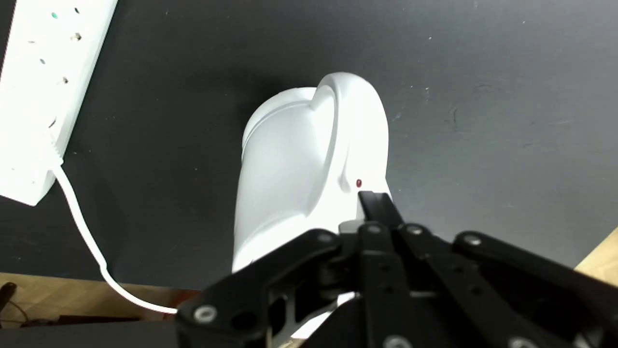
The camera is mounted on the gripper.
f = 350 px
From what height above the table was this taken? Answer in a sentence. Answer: The camera is 0.330m above the table.
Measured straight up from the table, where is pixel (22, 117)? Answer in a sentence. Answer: Pixel (22, 117) is 0.031m above the table.
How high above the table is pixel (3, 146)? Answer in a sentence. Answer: Pixel (3, 146) is 0.028m above the table.
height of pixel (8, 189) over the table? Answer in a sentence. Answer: Pixel (8, 189) is 0.031m above the table.
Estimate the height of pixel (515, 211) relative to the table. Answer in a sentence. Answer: Pixel (515, 211) is 0.000m above the table.
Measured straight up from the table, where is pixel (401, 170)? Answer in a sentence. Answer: Measured up from the table, pixel (401, 170) is at 0.000m.
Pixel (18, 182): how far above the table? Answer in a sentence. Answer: Measured up from the table, pixel (18, 182) is at 0.030m.
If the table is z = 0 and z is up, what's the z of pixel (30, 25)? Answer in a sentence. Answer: Pixel (30, 25) is 0.028m above the table.
